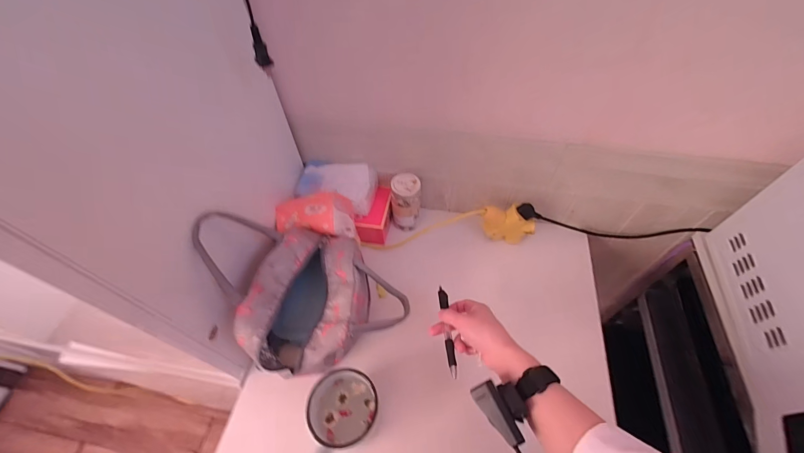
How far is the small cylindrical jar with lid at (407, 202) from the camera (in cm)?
70.4
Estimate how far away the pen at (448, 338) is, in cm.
51.5
